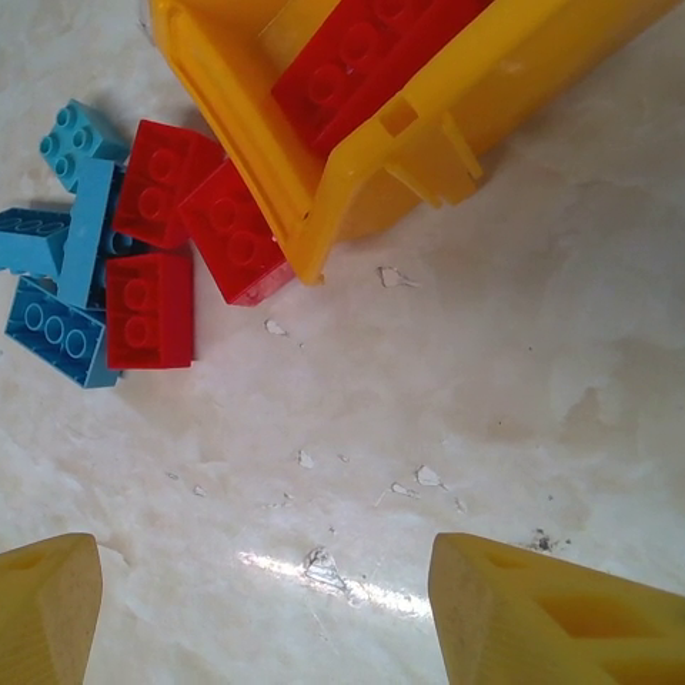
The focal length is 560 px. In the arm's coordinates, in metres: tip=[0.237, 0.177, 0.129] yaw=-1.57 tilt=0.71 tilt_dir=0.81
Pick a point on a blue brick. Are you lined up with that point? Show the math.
Blue brick: at (82, 134)
Spot straight below the gripper: (443, 454)
Offset right in the picture ~ -0.155 m
Offset up in the picture ~ 0.137 m
Picture right, in the arm's axes = (cos(yaw), sin(yaw)) = (cos(-1.57), sin(-1.57)) = (0.001, -1.000)
Picture up, in the arm's axes = (-sin(yaw), cos(yaw)) = (1.000, 0.001)
Move = offset right * picture right + offset up * picture up = -0.155 * (0.001, -1.000) + 0.137 * (1.000, 0.001) = (0.137, 0.155) m
Target = tip + move = (0.237, 0.177) + (0.137, 0.155) = (0.374, 0.332) m
Length of the move = sqrt(0.137**2 + 0.155**2) = 0.207 m
Lined up (within 0.02 m)? 0.207 >= 0.02, so no
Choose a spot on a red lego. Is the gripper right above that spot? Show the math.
Red lego: at (173, 160)
Spot straight below the gripper: (443, 454)
Offset right in the picture ~ -0.100 m
Offset up in the picture ~ 0.114 m
Picture right, in the arm's axes = (cos(yaw), sin(yaw)) = (cos(-1.57), sin(-1.57)) = (0.001, -1.000)
Picture up, in the arm's axes = (-sin(yaw), cos(yaw)) = (1.000, 0.001)
Move = offset right * picture right + offset up * picture up = -0.100 * (0.001, -1.000) + 0.114 * (1.000, 0.001) = (0.114, 0.100) m
Target = tip + move = (0.237, 0.177) + (0.114, 0.100) = (0.351, 0.277) m
Length of the move = sqrt(0.114**2 + 0.100**2) = 0.152 m
Lined up (within 0.02 m)? 0.152 >= 0.02, so no
